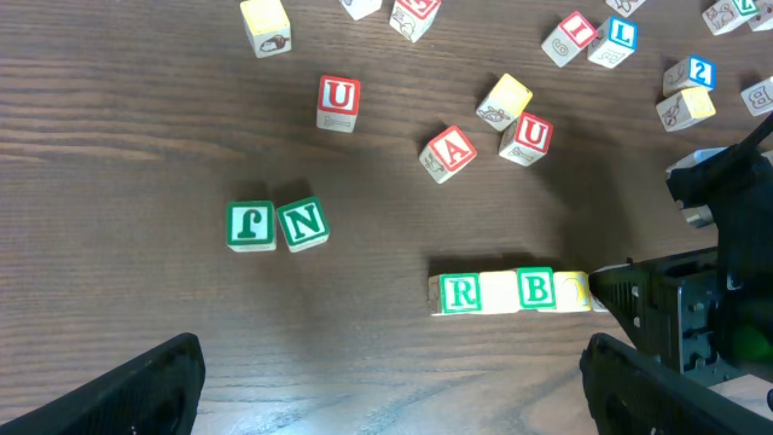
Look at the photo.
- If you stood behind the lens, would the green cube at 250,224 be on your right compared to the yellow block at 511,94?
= no
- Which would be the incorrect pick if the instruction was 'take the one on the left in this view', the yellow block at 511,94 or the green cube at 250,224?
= the yellow block
